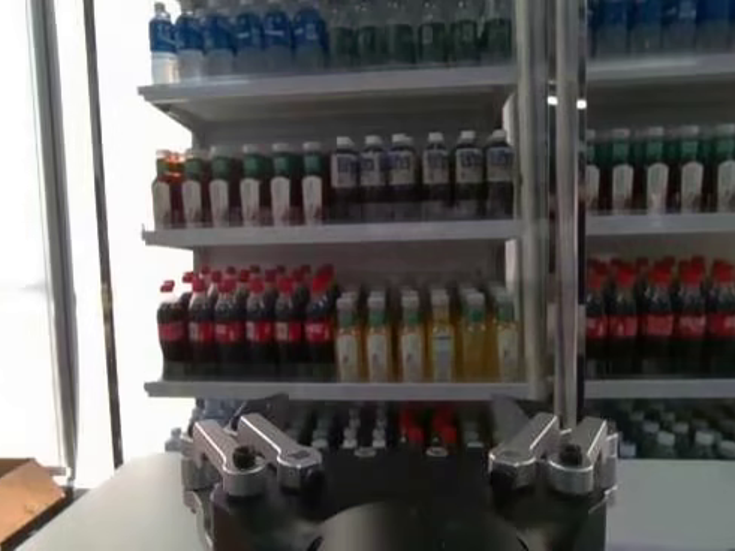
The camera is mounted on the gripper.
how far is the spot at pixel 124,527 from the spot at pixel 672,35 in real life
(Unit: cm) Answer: Approximately 135.4 cm.
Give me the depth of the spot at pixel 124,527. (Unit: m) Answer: Approximately 0.455 m.
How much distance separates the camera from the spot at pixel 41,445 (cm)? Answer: Approximately 197.3 cm.
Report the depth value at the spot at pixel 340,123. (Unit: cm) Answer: Approximately 144.0 cm.
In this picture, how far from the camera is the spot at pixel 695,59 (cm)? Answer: Approximately 108.9 cm.
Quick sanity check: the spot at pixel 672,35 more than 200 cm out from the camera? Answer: No.
